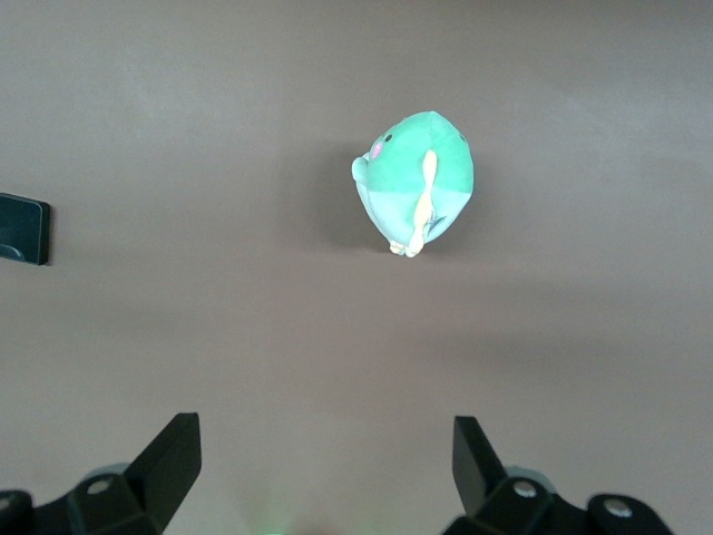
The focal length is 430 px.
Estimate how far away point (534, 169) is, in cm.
55.4
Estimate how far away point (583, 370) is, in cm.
61.0
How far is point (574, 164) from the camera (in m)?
0.552
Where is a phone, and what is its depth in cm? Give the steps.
Position in the image: (23, 229)
Edges: (25, 197), (25, 262)
Apparent size = 262 - 197 = 65 px
Physical size: about 8.6 cm
Depth = focal length * physical size / apparent size = 430 * 8.6 / 65 = 56.9 cm
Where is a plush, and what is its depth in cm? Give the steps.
Position in the image: (417, 184)
Edges: (378, 138), (452, 222)
Apparent size = sqrt((452 - 378)^2 + (222 - 138)^2) = 112 px
Physical size: about 10.7 cm
Depth = focal length * physical size / apparent size = 430 * 10.7 / 112 = 41.1 cm
